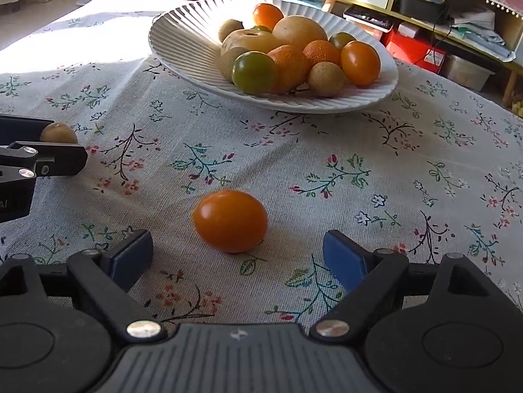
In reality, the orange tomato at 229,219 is 3 centimetres wide.
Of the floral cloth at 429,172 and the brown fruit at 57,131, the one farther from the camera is the floral cloth.
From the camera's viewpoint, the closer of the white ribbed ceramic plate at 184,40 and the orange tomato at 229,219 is the orange tomato.
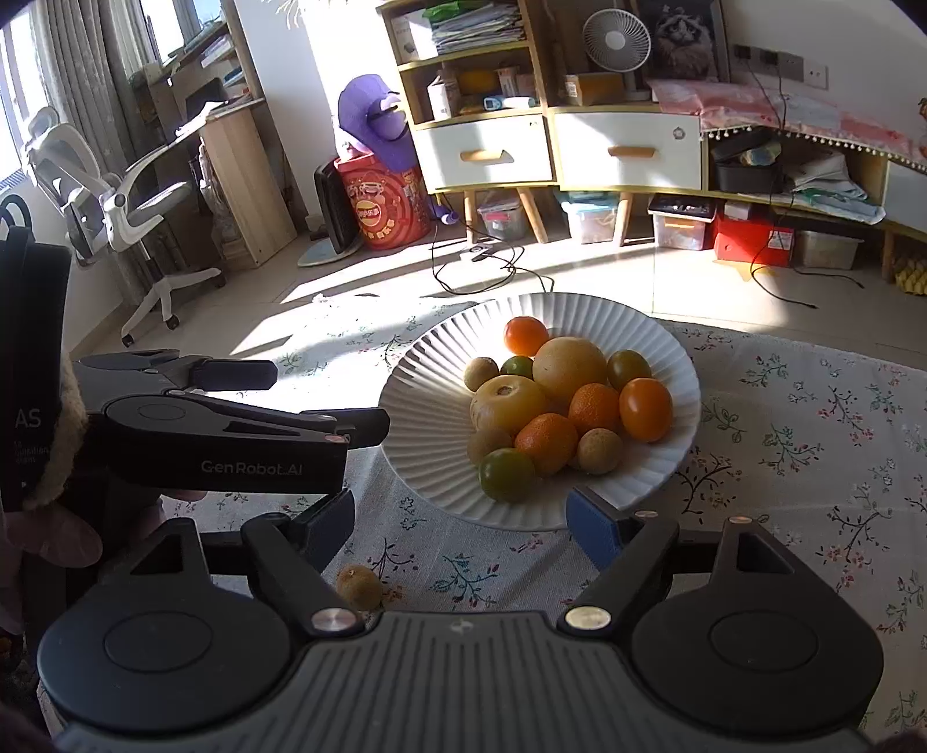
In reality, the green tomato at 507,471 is 3 centimetres wide.
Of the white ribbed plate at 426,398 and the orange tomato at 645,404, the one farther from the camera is the white ribbed plate.
